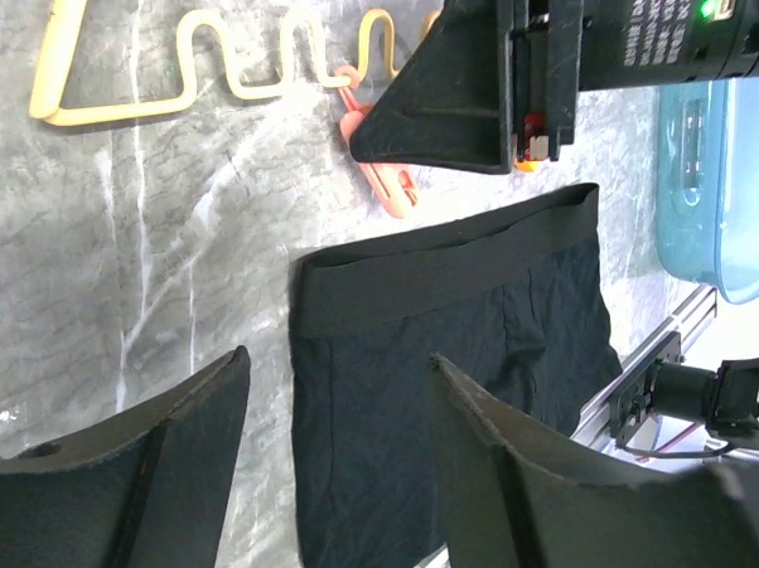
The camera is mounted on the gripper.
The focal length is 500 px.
how far is the orange clip at pixel (390, 179) in front of gripper along the direction its pointing
A. 92 mm
B. 139 mm
C. 61 mm
D. 40 mm
B.
Which one's closer to my fingers, the waistband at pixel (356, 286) or the underwear at pixel (493, 290)?
A. the waistband
B. the underwear
A.
